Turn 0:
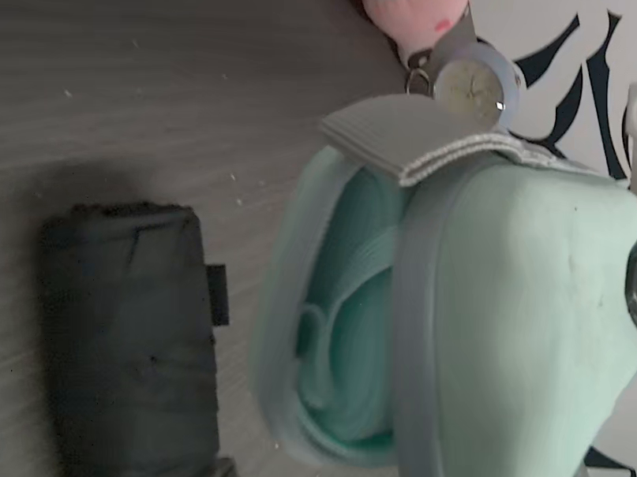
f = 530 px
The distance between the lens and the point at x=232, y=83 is 14 in.
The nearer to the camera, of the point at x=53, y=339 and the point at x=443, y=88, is the point at x=53, y=339.
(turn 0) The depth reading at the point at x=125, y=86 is 12 in.
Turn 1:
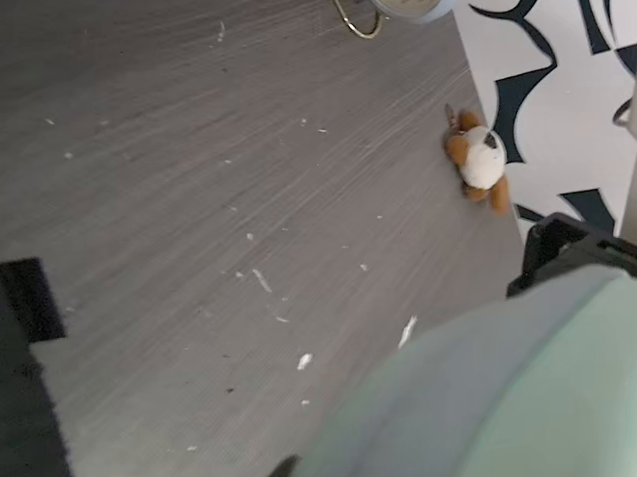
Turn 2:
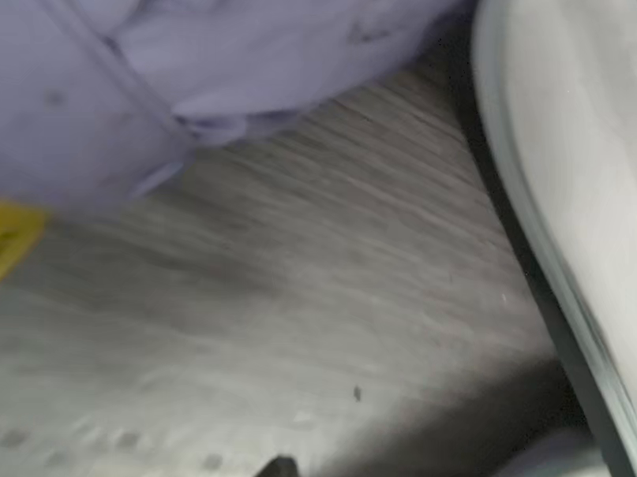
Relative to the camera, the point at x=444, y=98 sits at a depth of 5 in.
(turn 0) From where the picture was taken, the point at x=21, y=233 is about 10 in away.
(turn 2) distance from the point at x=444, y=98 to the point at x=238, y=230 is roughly 2 in
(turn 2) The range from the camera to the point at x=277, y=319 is 5 in.
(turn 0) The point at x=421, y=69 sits 21 in from the camera.
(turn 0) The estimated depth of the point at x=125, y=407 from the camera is 10 in.
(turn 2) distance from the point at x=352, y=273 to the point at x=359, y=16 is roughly 3 in
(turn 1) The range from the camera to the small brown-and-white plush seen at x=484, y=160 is 20 in.
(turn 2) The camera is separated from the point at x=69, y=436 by 5 in.
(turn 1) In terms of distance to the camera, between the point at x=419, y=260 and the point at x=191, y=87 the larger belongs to the point at x=419, y=260.
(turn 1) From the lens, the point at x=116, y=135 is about 11 in away.
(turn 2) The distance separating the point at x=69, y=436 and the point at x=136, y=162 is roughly 3 in.
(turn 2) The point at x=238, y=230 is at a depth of 5 in.
